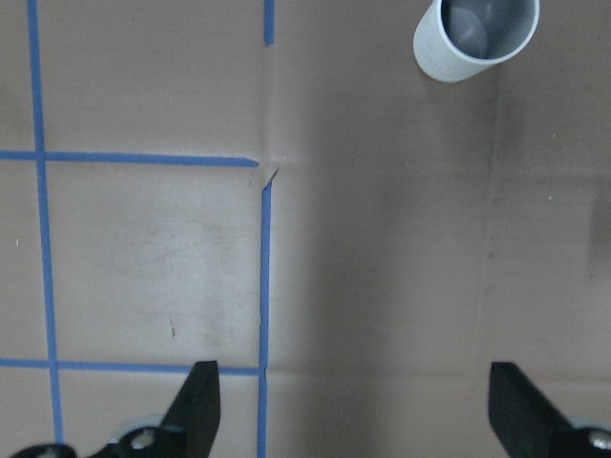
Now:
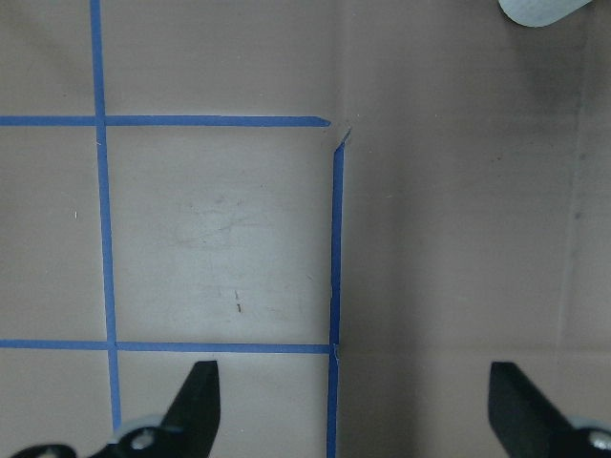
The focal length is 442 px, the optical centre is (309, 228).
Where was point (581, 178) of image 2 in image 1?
[492, 221]
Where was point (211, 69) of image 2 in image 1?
[146, 109]
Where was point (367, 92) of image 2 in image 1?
[293, 135]
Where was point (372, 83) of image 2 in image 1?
[299, 127]
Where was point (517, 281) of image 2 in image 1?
[432, 314]
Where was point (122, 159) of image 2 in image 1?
[62, 192]
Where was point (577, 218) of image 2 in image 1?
[487, 257]
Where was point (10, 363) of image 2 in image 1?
out of view
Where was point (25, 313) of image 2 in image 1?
out of view
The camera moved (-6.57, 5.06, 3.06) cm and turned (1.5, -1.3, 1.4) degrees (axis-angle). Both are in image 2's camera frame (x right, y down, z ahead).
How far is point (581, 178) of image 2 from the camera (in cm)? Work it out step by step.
In image 1: (492, 221)
Lens distortion: small
Corrected for the turn = (492, 221) rotated by (-1.5, 1.3, -1.4) degrees = (504, 228)
Disparity in x = 504 − 581 = -77 px
Pixels from centre = 504 − 309 = 195 px
Depth = (focal length × move right − pixels from centre × move ahead) ÷ disparity = (442 × (-6.57) − 195 × 3.06) ÷ (-77) = (-2903.94 − 596.7) ÷ (-77) = -3500.64 ÷ (-77) = 45.5 cm
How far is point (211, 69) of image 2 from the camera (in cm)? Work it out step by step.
In image 1: (146, 109)
Lens distortion: small
Corrected for the turn = (146, 109) rotated by (-1.5, 1.3, -1.4) degrees = (156, 126)
Disparity in y = 126 − 69 = 57 px
Pixels from centre = 126 − 228 = -102 px
Depth = (focal length × move down − pixels from centre × move ahead) ÷ disparity = (442 × 5.06 − (-102) × 3.06) ÷ 57 = (2236.52 − (-312.12)) ÷ 57 = 2548.64 ÷ 57 = 44.7 cm
